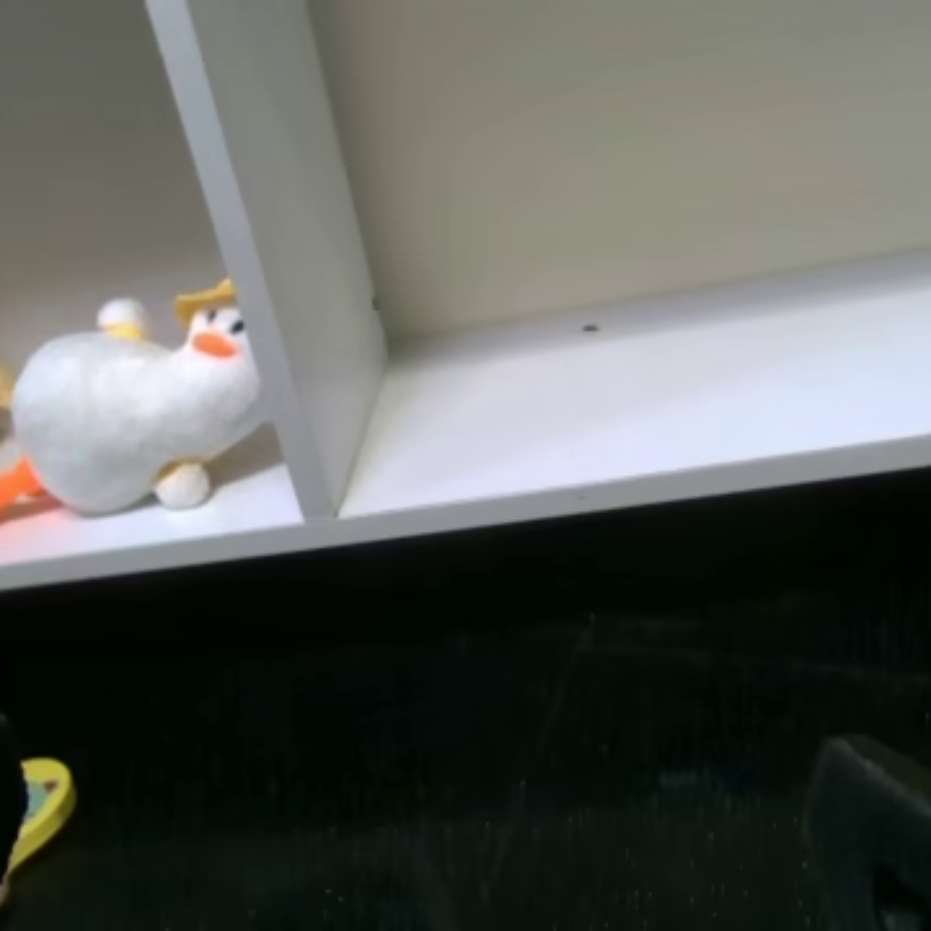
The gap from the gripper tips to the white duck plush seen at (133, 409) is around 27 centimeters.
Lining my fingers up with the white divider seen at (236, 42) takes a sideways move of 7 centimeters left.
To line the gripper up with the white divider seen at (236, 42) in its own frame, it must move 7 centimeters up.
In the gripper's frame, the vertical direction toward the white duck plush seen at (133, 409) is down.
